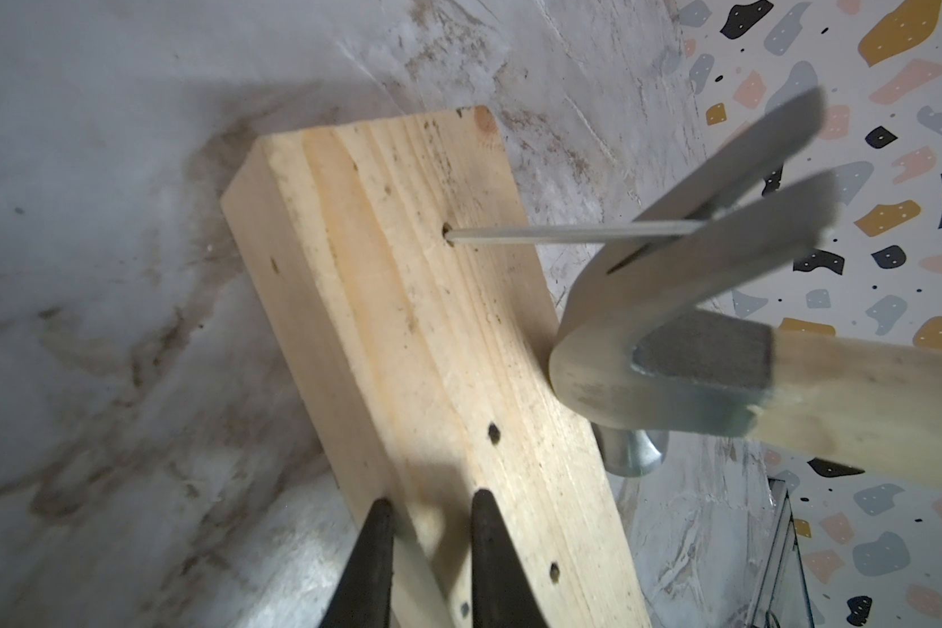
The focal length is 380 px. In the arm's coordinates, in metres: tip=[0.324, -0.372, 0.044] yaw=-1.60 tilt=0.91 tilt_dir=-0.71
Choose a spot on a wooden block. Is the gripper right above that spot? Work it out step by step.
Wooden block: at (440, 361)
Going straight down, the gripper lands at: (416, 518)
Offset right in the picture ≈ -0.001 m
Offset up in the picture ≈ 0.035 m
Picture right, in the arm's axes = (cos(yaw), sin(yaw)) = (cos(-1.60), sin(-1.60)) = (-0.029, -1.000)
Picture up, in the arm's axes = (-sin(yaw), cos(yaw)) = (1.000, -0.029)
Move = offset right · picture right + offset up · picture up = -0.001 · (-0.029, -1.000) + 0.035 · (1.000, -0.029) = (0.035, 0.000) m
Target = tip + move = (0.324, -0.372) + (0.035, 0.000) = (0.359, -0.372) m
Length of the move = √(0.035² + 0.000²) = 0.035 m
Lined up (within 0.02 m)? 0.035 ≥ 0.02, so no
